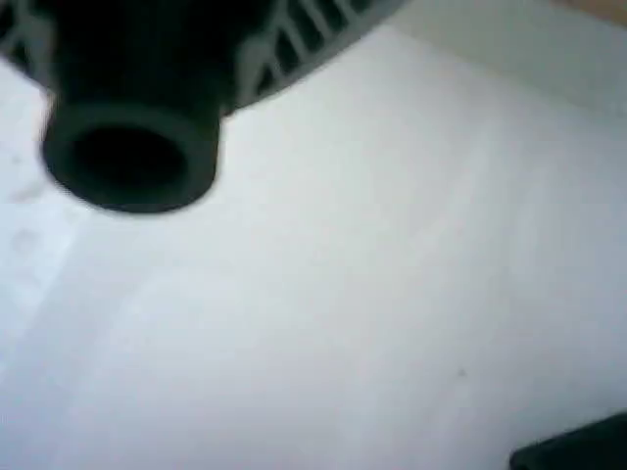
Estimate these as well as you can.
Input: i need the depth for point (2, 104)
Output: Looks like 7.9 in.
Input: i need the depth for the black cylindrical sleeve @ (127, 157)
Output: Looks like 2.7 in.
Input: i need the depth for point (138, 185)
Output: Looks like 2.7 in.
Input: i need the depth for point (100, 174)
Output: Looks like 2.7 in.
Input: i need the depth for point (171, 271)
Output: Looks like 8.8 in.
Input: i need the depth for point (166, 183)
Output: Looks like 2.7 in.
